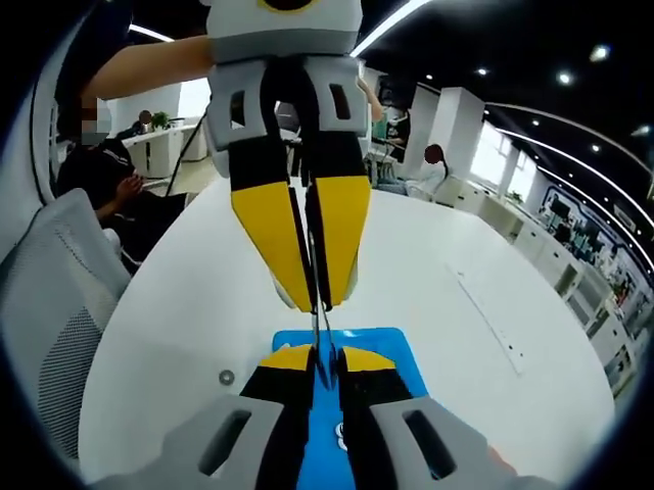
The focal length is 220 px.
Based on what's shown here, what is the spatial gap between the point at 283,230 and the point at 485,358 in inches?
13.26

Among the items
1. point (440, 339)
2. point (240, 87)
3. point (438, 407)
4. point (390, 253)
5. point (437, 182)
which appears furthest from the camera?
point (437, 182)

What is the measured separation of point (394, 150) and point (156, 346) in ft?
8.88

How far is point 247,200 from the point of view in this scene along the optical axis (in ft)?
0.23

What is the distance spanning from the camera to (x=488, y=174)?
373.2 centimetres

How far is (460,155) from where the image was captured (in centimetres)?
336.6

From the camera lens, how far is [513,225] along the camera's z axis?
88.97 inches

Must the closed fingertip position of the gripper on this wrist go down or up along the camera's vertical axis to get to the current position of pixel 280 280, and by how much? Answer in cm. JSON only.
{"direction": "up", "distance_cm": 5.1}

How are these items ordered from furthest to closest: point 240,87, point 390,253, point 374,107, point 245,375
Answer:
point 390,253 > point 245,375 > point 374,107 > point 240,87

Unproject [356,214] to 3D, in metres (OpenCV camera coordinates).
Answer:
(0.010, -0.013, 0.077)

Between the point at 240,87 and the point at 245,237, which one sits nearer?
the point at 240,87

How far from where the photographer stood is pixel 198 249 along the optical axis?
12.06 inches

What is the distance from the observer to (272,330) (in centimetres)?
22.5

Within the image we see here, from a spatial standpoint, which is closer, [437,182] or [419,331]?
[419,331]

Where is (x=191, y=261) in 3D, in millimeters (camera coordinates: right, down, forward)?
(-208, 18, 279)

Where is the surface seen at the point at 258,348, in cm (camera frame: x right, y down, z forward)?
(-7.5, 10.3, 20.1)

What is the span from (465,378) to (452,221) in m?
0.65

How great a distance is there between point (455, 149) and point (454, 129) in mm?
409

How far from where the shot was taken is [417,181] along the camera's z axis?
2.08 meters

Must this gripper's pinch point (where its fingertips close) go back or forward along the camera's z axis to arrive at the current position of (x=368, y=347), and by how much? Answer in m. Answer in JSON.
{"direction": "forward", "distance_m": 0.075}

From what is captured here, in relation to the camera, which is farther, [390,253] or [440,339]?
[390,253]

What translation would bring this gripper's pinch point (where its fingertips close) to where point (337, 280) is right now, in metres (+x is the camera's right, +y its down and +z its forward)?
(-0.001, -0.051, -0.049)

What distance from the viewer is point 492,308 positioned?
32.8cm

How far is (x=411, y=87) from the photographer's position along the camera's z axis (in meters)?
1.35

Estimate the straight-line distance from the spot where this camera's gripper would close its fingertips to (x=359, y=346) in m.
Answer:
0.08

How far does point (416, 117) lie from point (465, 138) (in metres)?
1.07

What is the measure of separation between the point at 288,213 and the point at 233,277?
0.24 metres
